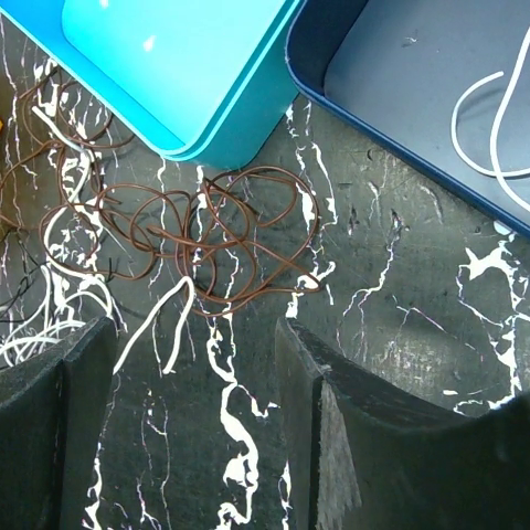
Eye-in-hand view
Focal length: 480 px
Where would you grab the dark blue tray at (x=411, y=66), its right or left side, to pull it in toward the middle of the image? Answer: left
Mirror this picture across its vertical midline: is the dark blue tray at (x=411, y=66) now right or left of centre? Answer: left
